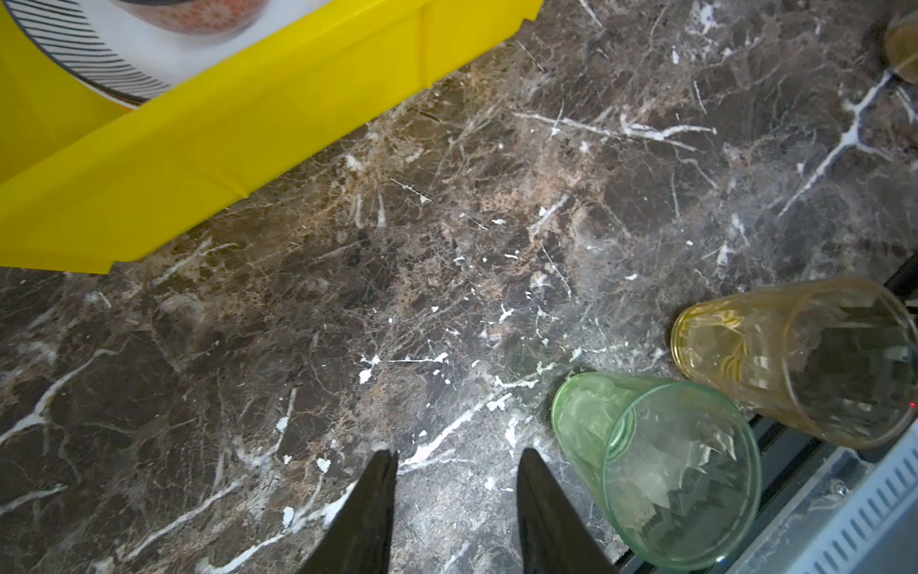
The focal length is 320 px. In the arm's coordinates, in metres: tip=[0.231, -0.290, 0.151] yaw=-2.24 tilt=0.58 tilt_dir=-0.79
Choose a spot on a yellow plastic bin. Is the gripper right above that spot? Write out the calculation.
Yellow plastic bin: pixel (113, 178)
Going straight down, the gripper lands at: (437, 383)
Error right in the image ≈ -0.152 m
Error up in the image ≈ 0.104 m
Image right, in the arm's axes = (cos(yaw), sin(yaw)) = (cos(-2.24), sin(-2.24)) = (-0.620, -0.784)
Image up, in the arm's axes = (-sin(yaw), cos(yaw)) = (0.784, -0.620)
Move = error right × image right + error up × image up = -0.152 × (-0.620, -0.784) + 0.104 × (0.784, -0.620) = (0.176, 0.055) m
New position = tip + move = (0.231, -0.290) + (0.176, 0.055) = (0.407, -0.235) m
Length of the move = √(0.176² + 0.055²) = 0.184 m
Lined up (within 0.02 m)? 0.184 ≥ 0.02, so no
